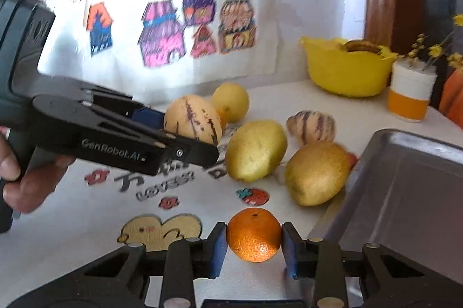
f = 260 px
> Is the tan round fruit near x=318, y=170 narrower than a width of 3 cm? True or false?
false
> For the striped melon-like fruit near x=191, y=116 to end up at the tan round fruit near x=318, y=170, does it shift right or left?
right
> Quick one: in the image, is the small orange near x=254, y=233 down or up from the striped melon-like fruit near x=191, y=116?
down
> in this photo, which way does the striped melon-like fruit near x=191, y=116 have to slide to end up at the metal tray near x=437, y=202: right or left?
right
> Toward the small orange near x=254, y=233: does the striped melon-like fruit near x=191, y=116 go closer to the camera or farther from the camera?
closer
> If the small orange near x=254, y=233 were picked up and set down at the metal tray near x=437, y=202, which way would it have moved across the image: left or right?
right
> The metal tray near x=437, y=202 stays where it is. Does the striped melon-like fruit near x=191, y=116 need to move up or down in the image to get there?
down
